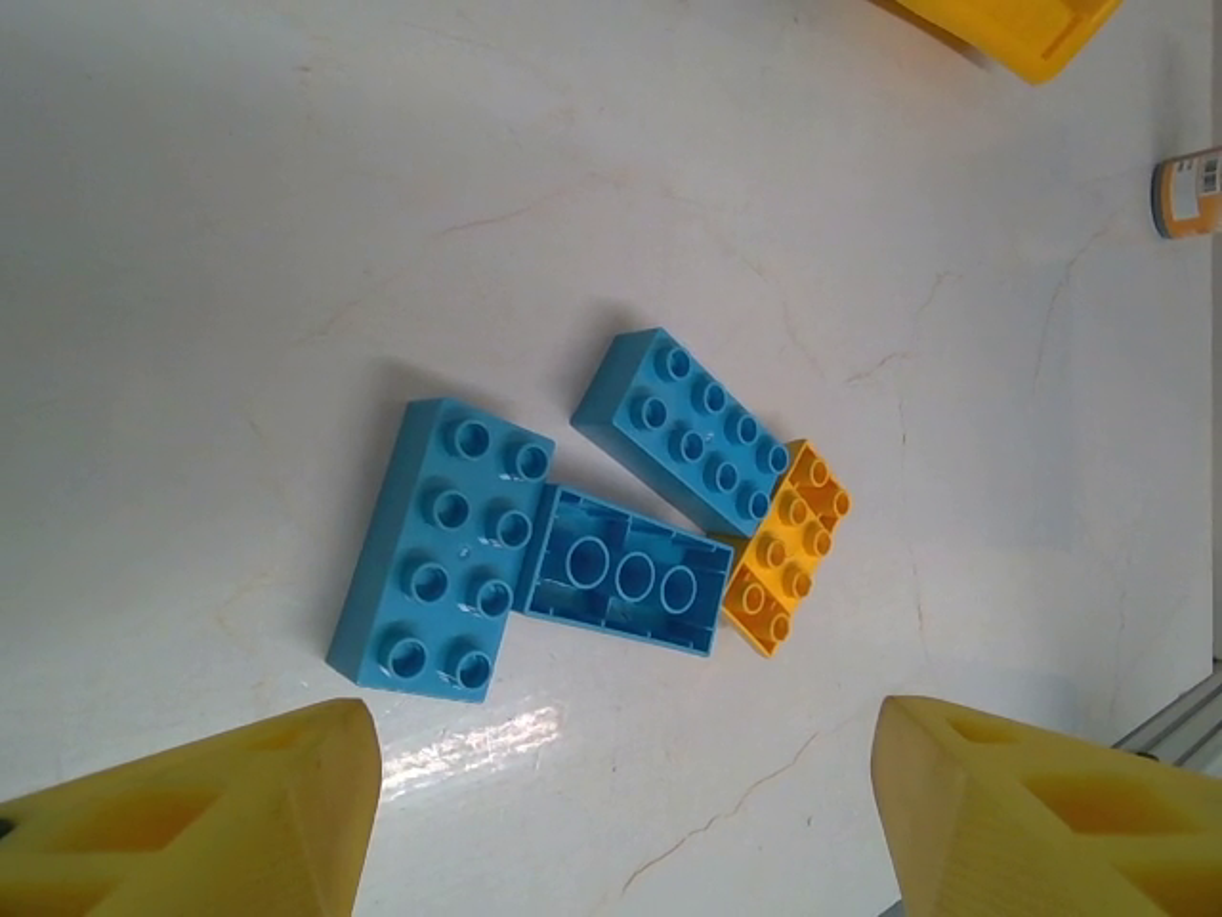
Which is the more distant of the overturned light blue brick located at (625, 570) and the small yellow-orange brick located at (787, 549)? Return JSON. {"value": "small yellow-orange brick"}
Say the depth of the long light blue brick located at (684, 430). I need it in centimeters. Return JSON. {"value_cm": 20.6}
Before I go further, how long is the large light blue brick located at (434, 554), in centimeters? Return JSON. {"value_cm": 6.3}
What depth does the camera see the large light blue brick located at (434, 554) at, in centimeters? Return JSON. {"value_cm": 16.3}
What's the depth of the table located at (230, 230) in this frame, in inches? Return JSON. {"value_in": 6.1}
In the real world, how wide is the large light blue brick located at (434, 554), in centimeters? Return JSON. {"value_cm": 3.6}
